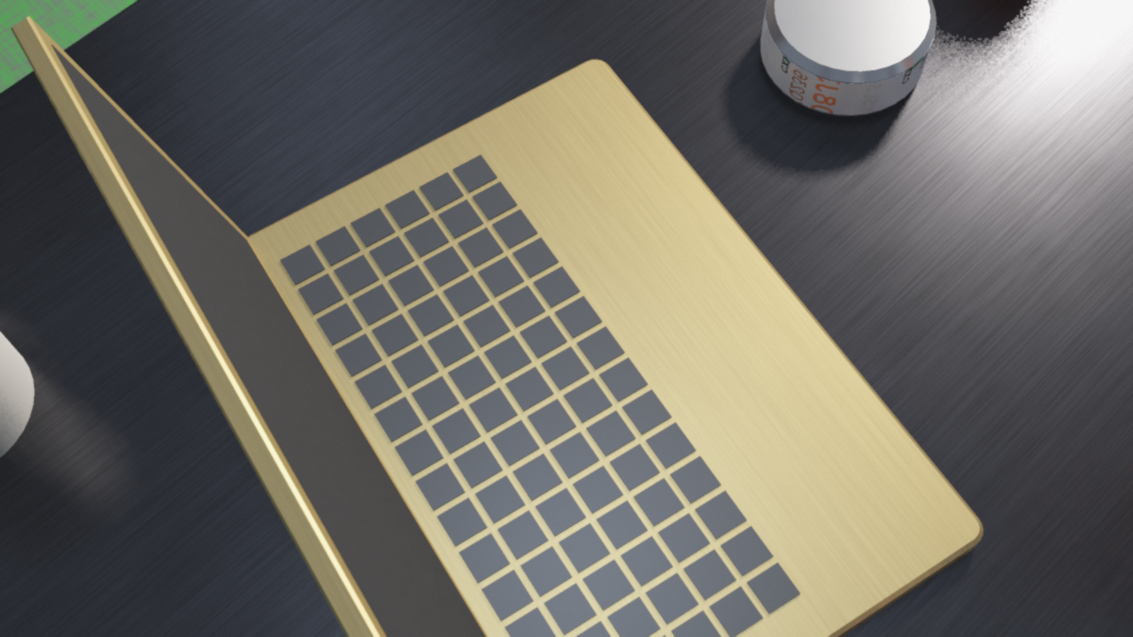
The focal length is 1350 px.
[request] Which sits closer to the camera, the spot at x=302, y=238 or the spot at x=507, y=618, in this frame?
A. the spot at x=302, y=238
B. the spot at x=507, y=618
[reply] B. the spot at x=507, y=618
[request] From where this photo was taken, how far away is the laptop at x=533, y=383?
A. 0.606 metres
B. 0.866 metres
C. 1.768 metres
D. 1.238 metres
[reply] A. 0.606 metres
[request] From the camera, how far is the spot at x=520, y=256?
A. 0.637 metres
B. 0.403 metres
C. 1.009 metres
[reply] A. 0.637 metres
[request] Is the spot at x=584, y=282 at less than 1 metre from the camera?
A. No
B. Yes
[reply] B. Yes
